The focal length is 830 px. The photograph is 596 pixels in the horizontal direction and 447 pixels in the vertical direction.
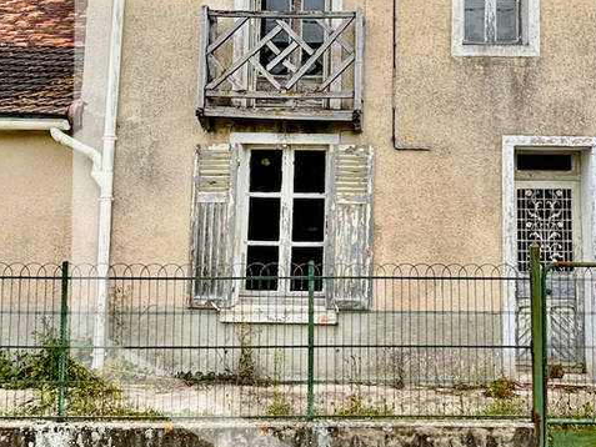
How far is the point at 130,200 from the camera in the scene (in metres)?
9.13

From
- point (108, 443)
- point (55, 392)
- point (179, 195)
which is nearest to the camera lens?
point (108, 443)

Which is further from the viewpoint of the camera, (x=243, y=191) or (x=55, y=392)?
(x=243, y=191)

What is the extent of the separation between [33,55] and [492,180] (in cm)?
594

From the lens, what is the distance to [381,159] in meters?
8.83

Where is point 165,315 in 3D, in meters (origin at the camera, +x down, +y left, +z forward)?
(0.91, 1.34, 9.03)

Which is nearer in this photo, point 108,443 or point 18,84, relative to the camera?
point 108,443

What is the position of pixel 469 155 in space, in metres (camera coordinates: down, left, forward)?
(-0.72, -1.82, 8.68)

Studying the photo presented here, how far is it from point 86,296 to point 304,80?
322 cm

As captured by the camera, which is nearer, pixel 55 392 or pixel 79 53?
pixel 55 392

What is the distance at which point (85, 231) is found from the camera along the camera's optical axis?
9.30 metres

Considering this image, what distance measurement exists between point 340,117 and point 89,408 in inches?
143

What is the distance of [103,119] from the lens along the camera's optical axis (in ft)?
30.3

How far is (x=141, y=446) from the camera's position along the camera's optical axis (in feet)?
21.1

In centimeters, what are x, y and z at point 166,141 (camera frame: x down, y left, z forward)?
(-90, 139, 912)

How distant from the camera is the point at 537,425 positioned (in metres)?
6.18

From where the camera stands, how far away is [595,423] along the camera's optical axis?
242 inches

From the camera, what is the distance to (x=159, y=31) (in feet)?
30.1

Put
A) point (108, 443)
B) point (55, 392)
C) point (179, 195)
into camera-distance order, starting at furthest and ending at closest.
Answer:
point (179, 195)
point (55, 392)
point (108, 443)

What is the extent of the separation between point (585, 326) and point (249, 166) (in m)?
4.01

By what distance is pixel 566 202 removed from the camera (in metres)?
8.98

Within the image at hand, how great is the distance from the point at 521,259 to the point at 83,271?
465cm

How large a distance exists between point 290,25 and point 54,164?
3000 mm
